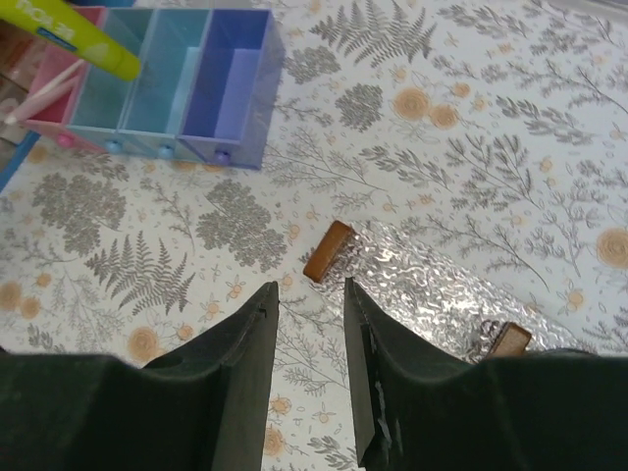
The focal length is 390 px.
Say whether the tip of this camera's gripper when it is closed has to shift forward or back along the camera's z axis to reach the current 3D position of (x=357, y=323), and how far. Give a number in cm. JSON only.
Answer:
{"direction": "back", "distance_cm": 4.6}

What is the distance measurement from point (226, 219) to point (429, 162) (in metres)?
0.247

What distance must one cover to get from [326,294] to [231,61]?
0.326 metres

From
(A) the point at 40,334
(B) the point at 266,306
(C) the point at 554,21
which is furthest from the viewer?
(A) the point at 40,334

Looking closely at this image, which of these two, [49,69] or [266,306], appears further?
[49,69]

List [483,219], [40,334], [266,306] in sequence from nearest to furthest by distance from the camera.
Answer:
[266,306]
[483,219]
[40,334]

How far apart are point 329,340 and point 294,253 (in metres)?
0.103

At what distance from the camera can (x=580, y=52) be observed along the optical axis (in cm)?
42.3

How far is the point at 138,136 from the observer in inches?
16.97

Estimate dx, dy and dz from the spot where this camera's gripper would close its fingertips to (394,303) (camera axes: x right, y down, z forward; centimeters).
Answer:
(8.7, 4.9, 26.0)

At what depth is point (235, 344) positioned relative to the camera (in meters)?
0.085

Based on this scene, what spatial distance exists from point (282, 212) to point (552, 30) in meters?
0.373

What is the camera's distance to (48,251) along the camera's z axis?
51.1 centimetres

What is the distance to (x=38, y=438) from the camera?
0.030 m

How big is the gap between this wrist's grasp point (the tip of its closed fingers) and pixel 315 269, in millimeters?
200

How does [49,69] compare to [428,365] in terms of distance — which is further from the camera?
[49,69]

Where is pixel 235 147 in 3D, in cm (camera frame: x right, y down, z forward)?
(-8.3, -9.8, 40.9)

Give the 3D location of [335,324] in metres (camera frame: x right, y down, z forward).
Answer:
(0.022, 0.092, 0.418)

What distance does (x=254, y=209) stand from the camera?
464mm

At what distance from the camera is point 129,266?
1.584ft

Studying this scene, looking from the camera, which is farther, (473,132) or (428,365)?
(473,132)

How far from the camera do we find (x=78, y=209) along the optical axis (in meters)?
0.515

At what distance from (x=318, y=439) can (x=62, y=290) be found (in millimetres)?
373

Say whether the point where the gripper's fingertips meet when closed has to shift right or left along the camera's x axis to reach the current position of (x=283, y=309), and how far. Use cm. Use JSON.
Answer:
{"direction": "left", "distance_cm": 3.4}

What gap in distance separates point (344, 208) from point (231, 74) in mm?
238

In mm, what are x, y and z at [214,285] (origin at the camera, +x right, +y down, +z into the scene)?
(-118, 53, 455)

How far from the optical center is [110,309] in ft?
1.562
